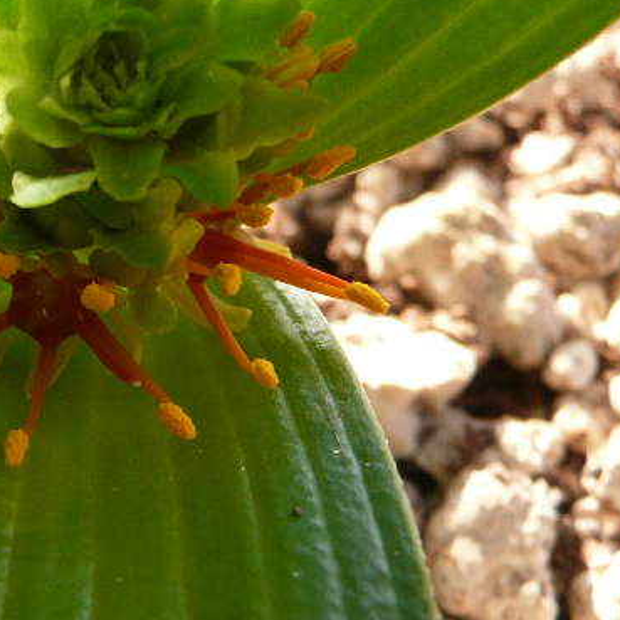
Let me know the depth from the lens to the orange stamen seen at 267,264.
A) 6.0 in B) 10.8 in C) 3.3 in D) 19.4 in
A
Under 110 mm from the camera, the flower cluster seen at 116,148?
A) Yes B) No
B
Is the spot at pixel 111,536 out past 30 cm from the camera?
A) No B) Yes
A
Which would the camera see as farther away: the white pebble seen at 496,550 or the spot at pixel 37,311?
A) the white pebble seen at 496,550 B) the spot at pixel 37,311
A
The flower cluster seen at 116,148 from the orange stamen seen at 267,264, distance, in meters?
0.017 m.
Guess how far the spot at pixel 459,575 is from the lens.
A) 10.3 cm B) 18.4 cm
B
